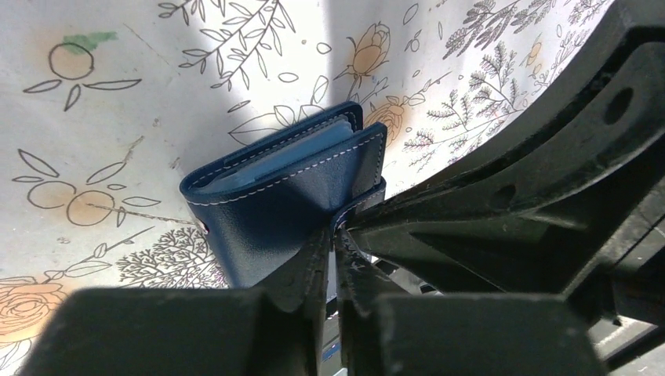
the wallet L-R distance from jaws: left: 1.4 cm
